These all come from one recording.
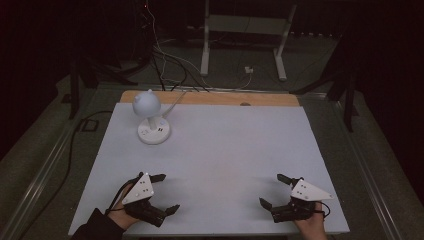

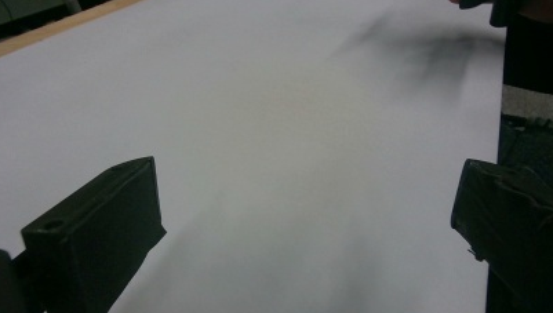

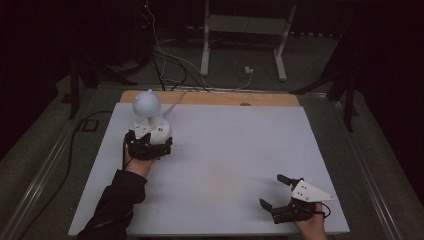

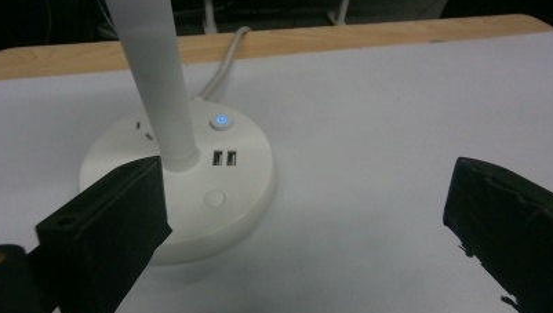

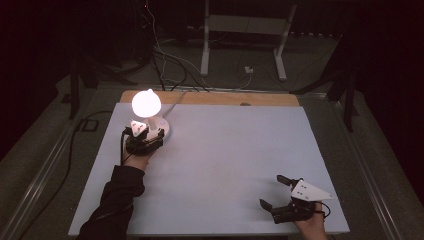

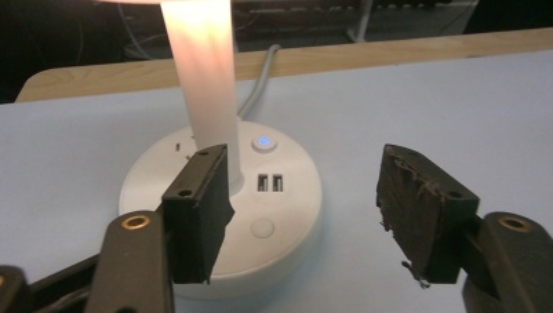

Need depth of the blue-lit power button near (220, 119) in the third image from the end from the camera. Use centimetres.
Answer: 21.0 centimetres
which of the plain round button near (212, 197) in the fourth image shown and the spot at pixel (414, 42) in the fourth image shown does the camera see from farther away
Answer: the spot at pixel (414, 42) in the fourth image shown
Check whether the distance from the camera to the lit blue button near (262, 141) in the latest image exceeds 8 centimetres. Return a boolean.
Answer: true
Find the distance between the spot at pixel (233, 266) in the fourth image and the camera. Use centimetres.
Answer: 17.5 centimetres
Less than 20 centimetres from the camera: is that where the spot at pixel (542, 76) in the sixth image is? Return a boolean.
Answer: false
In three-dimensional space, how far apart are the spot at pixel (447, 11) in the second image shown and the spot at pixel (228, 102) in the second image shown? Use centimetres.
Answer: 36.9 centimetres
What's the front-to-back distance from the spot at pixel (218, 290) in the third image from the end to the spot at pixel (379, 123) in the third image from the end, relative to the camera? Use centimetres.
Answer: 10.3 centimetres
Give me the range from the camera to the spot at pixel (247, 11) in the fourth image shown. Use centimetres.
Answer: 173.3 centimetres
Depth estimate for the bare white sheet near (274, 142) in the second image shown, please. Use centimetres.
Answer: 24.4 centimetres
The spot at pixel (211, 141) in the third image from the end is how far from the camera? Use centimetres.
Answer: 19.8 centimetres
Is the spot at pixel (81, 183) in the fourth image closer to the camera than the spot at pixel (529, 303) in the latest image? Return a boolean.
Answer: false
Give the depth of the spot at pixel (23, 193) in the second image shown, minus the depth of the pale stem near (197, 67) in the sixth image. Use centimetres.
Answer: 9.5 centimetres
